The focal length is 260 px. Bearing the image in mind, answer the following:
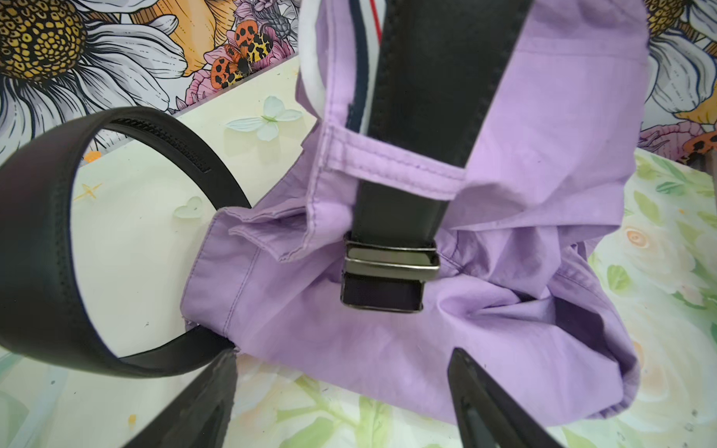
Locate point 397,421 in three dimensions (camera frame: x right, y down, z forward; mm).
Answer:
(31, 149, 217)

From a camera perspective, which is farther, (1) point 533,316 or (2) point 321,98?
(1) point 533,316

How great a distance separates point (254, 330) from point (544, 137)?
0.20 meters

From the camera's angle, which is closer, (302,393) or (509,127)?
(509,127)

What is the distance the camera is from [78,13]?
0.946ft

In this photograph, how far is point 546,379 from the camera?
17.9cm

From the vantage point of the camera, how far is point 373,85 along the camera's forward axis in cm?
7.2

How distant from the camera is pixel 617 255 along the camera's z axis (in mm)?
324

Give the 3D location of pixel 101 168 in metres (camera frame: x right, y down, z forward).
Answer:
(-0.351, -0.071, 0.337)

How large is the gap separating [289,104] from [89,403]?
0.42 m

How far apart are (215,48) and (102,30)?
6.30 inches

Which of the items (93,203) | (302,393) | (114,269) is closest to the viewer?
(302,393)

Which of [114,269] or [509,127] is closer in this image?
[509,127]

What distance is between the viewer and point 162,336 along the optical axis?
23.4 centimetres

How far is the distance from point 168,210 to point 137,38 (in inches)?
9.59

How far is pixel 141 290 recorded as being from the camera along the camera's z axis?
0.26 metres

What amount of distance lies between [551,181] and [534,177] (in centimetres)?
1.2

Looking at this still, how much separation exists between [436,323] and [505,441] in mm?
104

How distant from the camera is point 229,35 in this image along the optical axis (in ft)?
1.47

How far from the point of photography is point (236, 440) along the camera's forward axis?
0.659 ft

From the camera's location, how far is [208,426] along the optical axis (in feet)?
0.24

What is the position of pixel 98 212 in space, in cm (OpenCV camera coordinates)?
(-31.5, -1.3, 30.1)

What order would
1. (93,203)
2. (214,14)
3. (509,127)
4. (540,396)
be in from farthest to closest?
(214,14) > (93,203) > (540,396) > (509,127)
